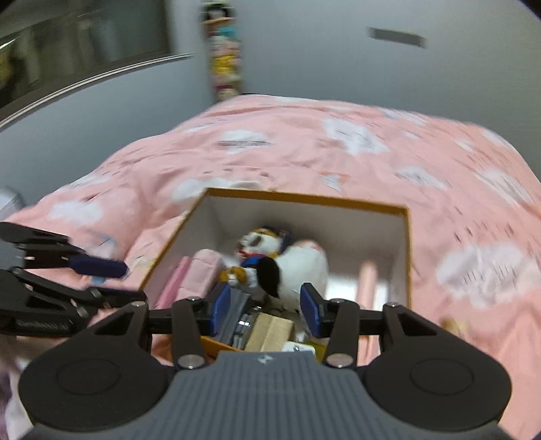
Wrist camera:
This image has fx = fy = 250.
1. From where this photo was taken, how far away is the point at (291, 92)? Report lengths in centimetres. Digits only.
197.6
2. Tell me how far into the scene the point at (315, 412) sits, measured from the camera. Report lengths in centimetres. Digits only.
3.9
3. How much distance separates the camera from the point at (373, 347)? Report lengths in centimetres. Digits only.
24.9
4. The point at (66, 153) is how far from the camera? Report lengths in centimetres. Digits only.
115.9
5. Camera distance of the point at (304, 126)? Report lengths in centimetres. Digits only.
78.4
6. Would you say the point at (164, 123) sits under 330 centimeters away from the camera?
Yes
